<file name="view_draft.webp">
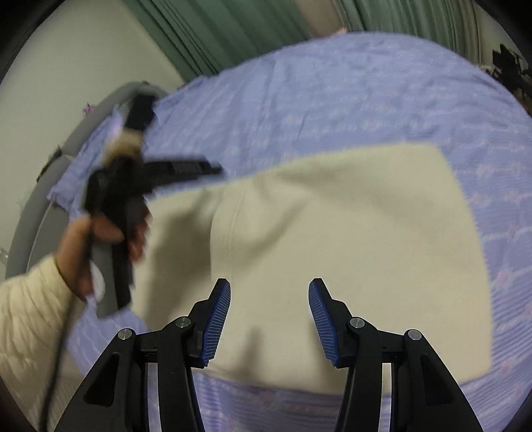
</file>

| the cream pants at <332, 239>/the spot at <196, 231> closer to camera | cream pants at <332, 239> |
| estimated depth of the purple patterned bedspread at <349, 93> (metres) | 0.310 |
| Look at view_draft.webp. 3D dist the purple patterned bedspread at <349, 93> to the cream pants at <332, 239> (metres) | 0.311 |
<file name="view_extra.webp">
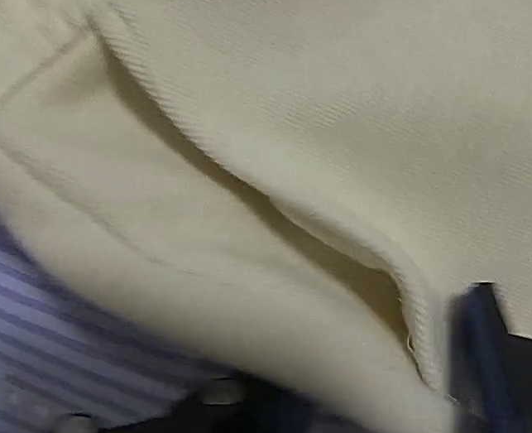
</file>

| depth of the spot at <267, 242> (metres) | 0.114 |
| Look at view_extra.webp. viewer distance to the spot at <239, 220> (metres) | 0.115 |
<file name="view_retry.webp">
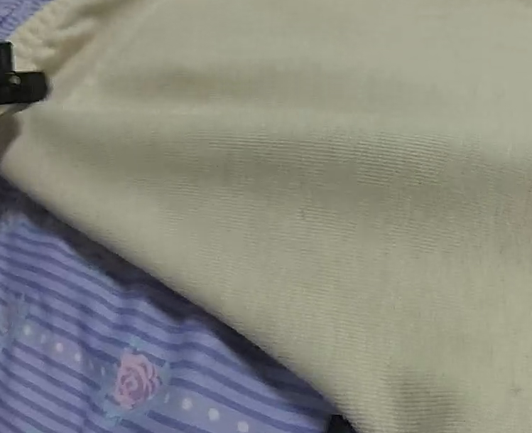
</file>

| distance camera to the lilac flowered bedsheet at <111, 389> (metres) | 0.149 |
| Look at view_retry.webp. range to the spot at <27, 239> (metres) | 0.205 |
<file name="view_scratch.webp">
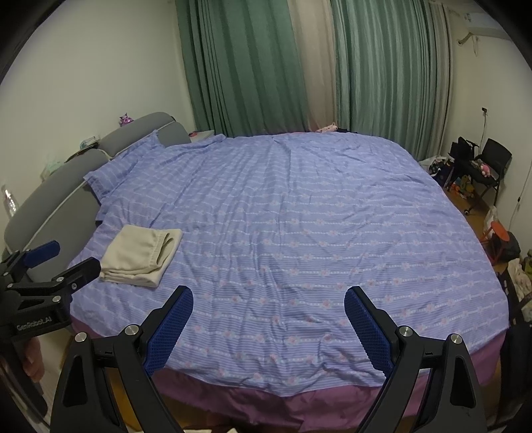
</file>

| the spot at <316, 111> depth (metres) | 2.007 |
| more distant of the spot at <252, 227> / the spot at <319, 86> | spot at <319, 86> |
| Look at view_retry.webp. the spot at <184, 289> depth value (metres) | 0.144 |
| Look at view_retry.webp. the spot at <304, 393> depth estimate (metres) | 0.123 |
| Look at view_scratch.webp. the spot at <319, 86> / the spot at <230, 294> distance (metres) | 2.271 |
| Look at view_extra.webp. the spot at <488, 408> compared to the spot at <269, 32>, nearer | spot at <488, 408> |
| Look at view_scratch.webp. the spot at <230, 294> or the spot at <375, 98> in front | spot at <230, 294> |
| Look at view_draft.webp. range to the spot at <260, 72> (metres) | 0.570 |
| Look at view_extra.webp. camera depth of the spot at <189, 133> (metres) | 0.112 |
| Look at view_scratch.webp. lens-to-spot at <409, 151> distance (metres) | 2.048 |
